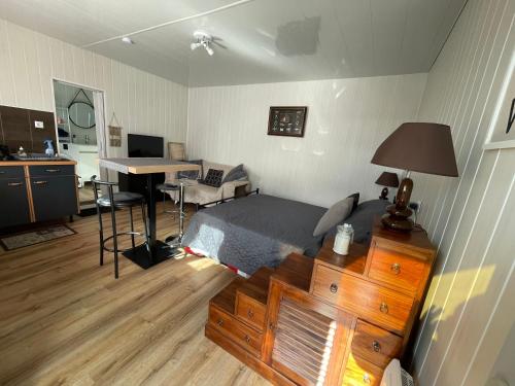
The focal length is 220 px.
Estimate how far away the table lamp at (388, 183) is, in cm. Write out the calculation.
Endpoints: (387, 171), (387, 199)
Actual span ≈ 37.7 cm
Span in pixels = 199 − 171 = 28 px
Distance = focal length × actual span ÷ span in pixels = 220 × 37.7 ÷ 28 = 296.2 cm
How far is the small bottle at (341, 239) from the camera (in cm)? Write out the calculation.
Endpoints: (347, 223), (340, 255)
Actual span ≈ 17.4 cm
Span in pixels = √((347 − 340)² + (255 − 223)²) = 33 px
Distance = focal length × actual span ÷ span in pixels = 220 × 17.4 ÷ 33 = 116.0 cm
